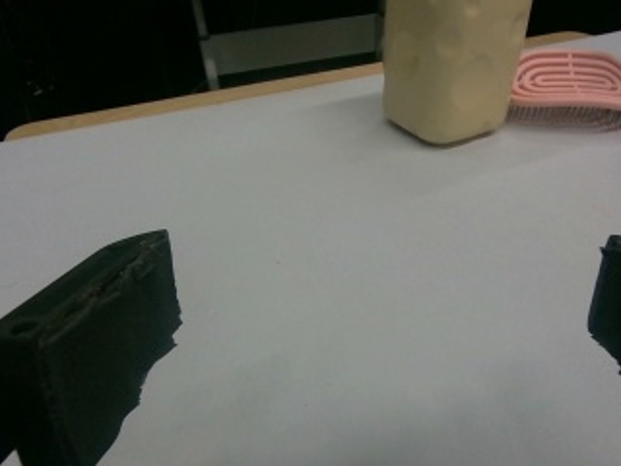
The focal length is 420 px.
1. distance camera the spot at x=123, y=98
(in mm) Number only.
1646
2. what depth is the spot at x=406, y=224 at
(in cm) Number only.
24.9
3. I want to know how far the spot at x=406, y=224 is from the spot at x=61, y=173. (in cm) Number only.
25.4
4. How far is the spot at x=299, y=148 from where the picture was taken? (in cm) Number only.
33.4
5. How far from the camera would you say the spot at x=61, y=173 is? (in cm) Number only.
32.3
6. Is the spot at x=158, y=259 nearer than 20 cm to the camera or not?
Yes.
